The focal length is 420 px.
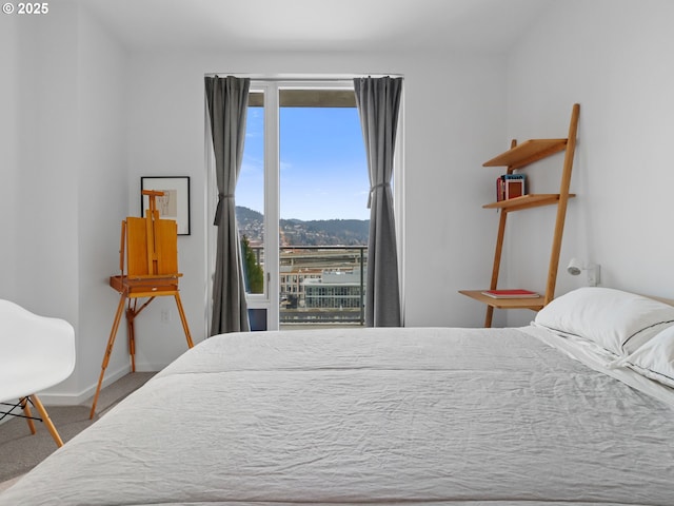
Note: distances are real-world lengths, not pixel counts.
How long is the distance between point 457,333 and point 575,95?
1.73 meters

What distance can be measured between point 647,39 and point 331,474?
2.39 meters

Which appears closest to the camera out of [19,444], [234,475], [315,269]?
[234,475]

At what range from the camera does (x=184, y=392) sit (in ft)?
3.90

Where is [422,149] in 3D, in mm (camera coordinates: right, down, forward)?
(729, -881, 3564)

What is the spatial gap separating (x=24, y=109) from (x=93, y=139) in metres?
0.42

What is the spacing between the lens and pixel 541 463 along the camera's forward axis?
785 mm

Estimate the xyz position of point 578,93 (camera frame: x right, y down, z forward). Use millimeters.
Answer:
(1456, -961, 2529)

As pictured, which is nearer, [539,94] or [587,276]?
[587,276]

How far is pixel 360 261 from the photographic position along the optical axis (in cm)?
415

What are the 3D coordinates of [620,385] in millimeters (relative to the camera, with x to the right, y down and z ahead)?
(842, 392, 1246)

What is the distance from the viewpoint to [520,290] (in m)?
3.16

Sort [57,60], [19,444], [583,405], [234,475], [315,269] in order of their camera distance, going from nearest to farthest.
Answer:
[234,475]
[583,405]
[19,444]
[57,60]
[315,269]

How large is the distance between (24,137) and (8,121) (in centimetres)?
15

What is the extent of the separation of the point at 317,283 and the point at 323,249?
1.20 feet

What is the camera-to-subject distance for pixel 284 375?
134 cm

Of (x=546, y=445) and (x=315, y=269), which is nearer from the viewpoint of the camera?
(x=546, y=445)

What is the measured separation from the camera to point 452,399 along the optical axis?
1.12 meters

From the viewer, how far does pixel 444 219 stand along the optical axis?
3584mm

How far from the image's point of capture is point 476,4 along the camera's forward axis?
2.87m

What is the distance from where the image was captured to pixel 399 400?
1123mm

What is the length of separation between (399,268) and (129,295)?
7.02 ft

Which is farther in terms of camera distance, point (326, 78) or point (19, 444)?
point (326, 78)
